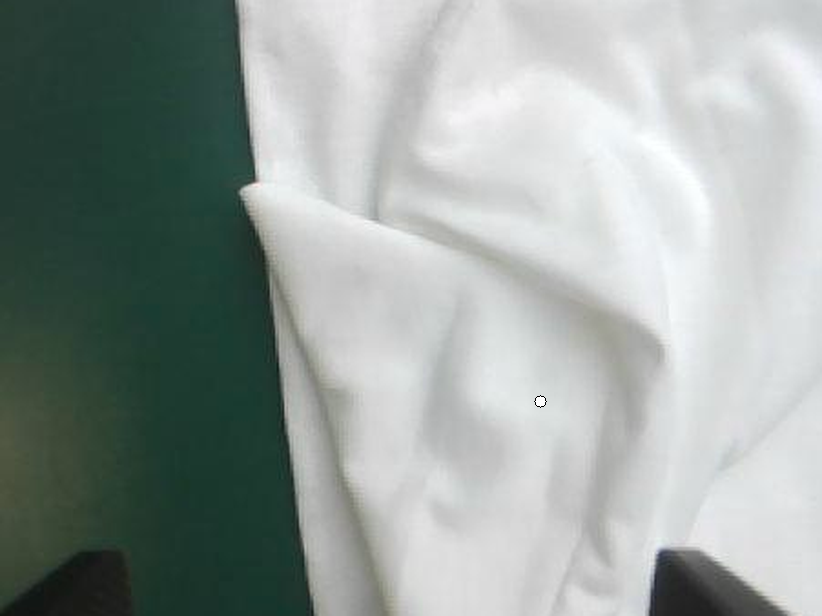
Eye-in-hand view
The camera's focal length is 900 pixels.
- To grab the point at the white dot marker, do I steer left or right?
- Right, that's it.
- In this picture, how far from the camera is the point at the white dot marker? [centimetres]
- 25 centimeters from the camera.
